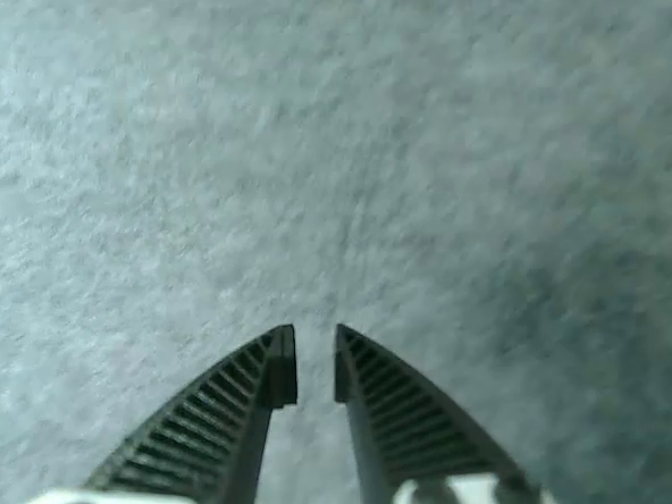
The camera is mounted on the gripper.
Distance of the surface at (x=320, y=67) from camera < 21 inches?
yes
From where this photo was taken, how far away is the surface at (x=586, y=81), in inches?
approximately 10.6 inches
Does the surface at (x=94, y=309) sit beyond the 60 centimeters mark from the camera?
no
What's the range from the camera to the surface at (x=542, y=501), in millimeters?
approximately 73 millimeters
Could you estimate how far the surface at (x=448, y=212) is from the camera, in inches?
approximately 10.6 inches
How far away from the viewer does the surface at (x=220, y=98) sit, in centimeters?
approximately 31.3 centimeters
